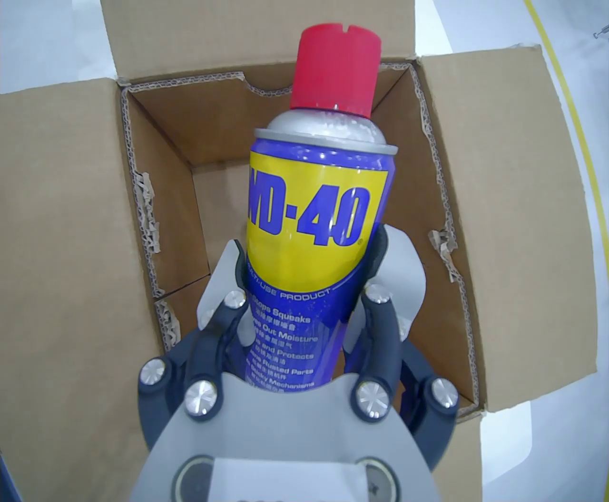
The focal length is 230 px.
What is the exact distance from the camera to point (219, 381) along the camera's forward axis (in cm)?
6.0

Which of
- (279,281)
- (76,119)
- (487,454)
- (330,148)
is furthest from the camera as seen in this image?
(487,454)

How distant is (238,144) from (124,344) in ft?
0.72

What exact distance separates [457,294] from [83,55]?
0.53 meters

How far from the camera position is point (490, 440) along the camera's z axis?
1.173ft

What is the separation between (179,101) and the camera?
174 millimetres

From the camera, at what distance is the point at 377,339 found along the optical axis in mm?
70

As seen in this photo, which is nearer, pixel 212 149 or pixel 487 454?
pixel 212 149

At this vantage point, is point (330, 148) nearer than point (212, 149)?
Yes

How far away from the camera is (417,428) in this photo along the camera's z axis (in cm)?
6.1

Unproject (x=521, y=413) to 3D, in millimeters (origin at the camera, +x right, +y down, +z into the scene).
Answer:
(416, 311, 367)

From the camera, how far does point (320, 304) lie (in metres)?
0.10

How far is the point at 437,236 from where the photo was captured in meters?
0.19

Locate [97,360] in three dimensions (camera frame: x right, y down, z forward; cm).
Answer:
(-12.3, 7.2, 13.4)

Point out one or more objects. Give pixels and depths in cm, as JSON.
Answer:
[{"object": "can", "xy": [314, 213], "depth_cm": 8.2}]

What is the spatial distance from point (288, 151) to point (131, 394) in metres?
0.17

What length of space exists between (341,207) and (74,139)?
0.567 feet

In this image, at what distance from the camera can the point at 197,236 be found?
267mm
